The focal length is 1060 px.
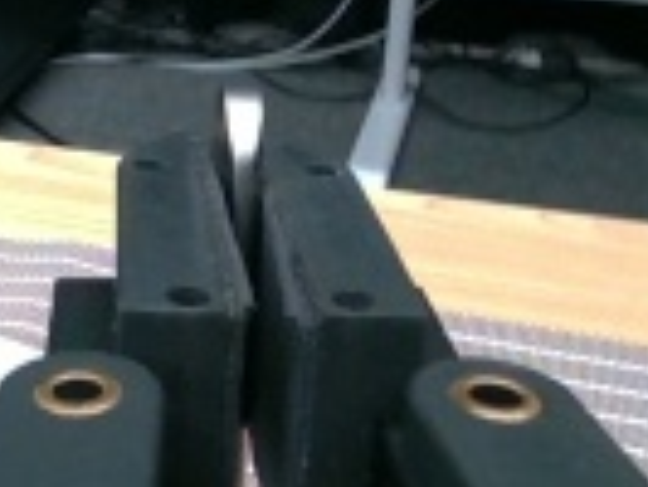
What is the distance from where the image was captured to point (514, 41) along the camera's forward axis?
210.5 centimetres

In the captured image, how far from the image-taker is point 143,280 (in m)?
0.08

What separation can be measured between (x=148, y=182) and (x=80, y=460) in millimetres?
38

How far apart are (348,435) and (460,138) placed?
5.700 ft

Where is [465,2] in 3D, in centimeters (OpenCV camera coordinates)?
(26.5, -46.9, 209.7)

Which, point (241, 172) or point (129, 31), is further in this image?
point (129, 31)

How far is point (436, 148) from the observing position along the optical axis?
1758mm

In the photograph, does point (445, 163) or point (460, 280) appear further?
point (445, 163)

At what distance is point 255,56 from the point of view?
202.8cm

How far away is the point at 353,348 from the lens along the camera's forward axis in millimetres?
78

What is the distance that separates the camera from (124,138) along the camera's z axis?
175.0 centimetres

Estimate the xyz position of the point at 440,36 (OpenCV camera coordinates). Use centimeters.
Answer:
(22.0, -40.6, 210.9)

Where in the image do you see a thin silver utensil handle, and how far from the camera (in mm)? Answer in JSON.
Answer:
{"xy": [236, 124], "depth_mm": 108}

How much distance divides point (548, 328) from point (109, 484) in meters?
0.32

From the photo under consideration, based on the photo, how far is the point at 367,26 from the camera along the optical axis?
2.02 metres

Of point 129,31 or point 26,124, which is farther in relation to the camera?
point 129,31

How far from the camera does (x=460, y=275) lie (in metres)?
0.40

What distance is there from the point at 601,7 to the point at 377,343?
2090mm
